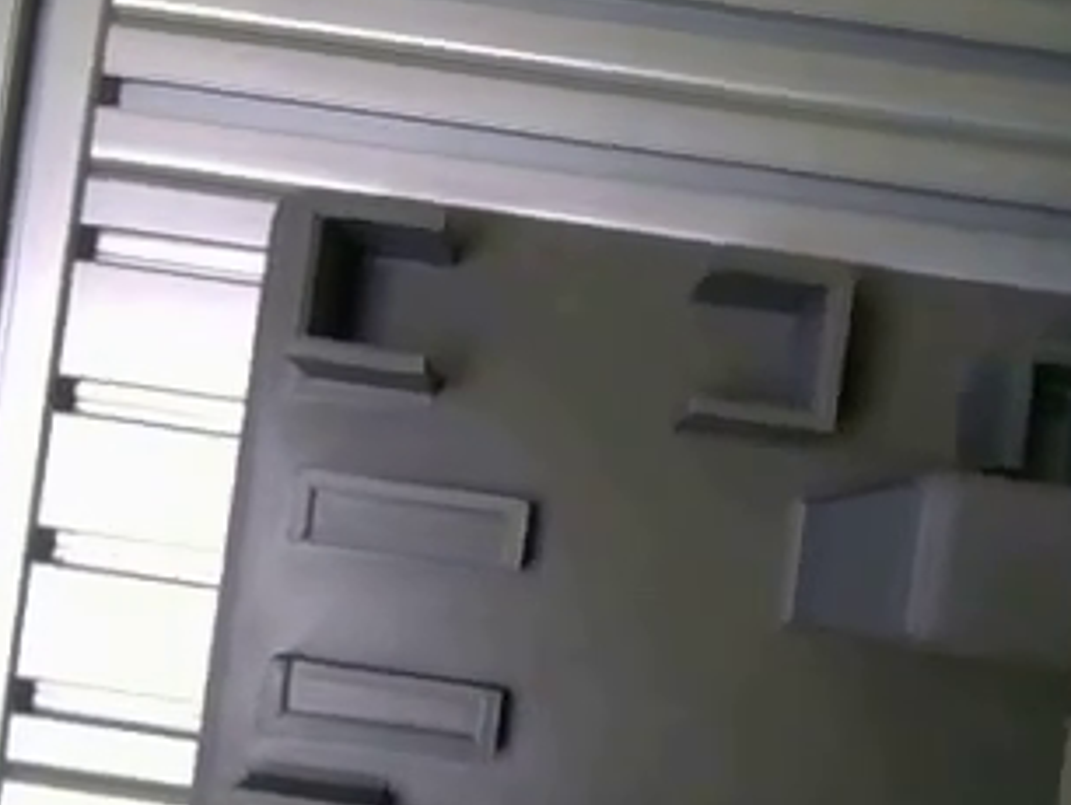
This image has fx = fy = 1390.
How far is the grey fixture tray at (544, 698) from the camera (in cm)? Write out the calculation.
Actual size ≈ 21.6 cm
Edge pixels: (225, 587), (1070, 710)
Size in pixels = sqrt((1070 - 225)^2 + (710 - 587)^2) = 854 px
Depth = focal length * actual size / size in pixels = 1390 * 21.6 / 854 = 35.2 cm
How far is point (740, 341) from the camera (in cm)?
34.7
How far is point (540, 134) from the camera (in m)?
0.354
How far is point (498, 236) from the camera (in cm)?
34.9
